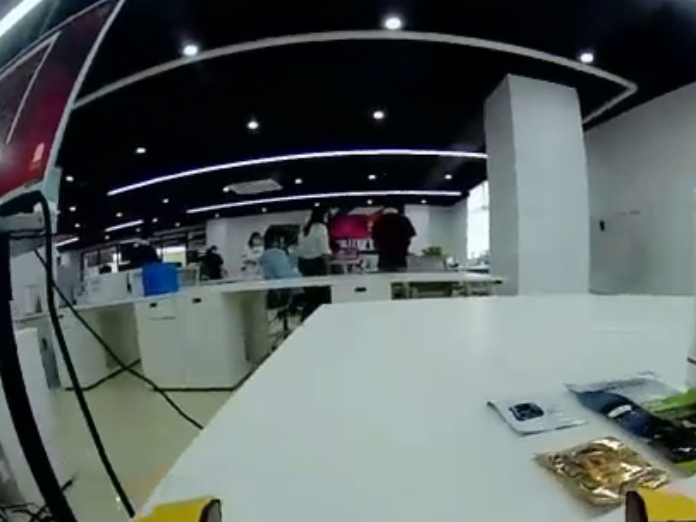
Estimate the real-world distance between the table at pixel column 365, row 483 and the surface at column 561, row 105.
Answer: 337 cm
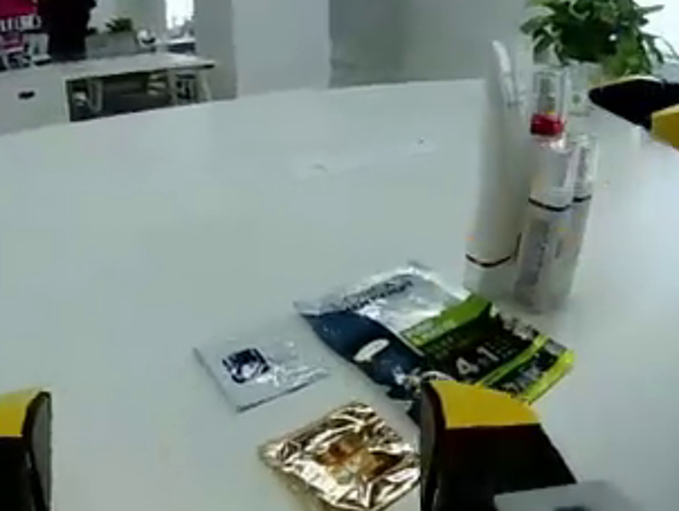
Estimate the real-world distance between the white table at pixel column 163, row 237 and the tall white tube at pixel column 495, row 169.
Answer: 29 cm
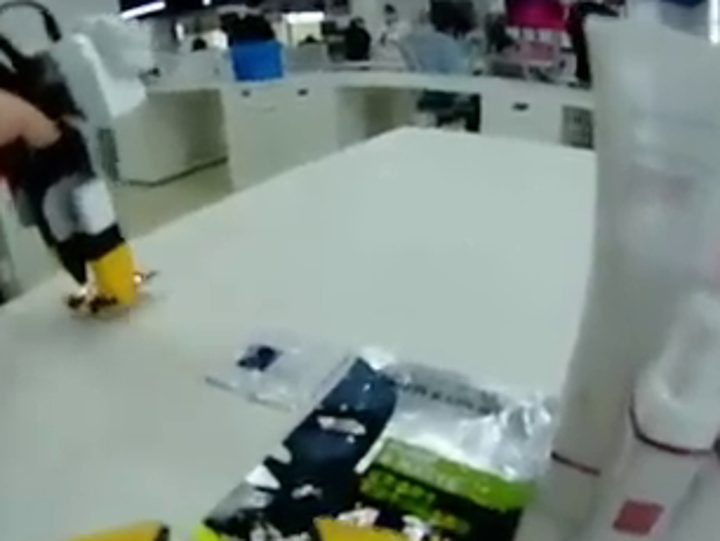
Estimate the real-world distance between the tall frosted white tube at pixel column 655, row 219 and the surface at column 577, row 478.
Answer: 11 cm
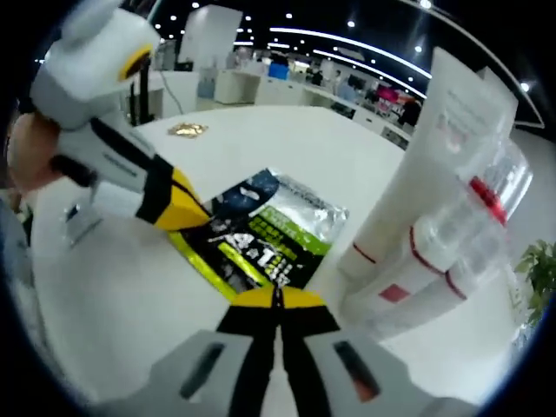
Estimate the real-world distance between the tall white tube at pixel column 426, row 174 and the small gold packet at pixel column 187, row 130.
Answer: 35 cm
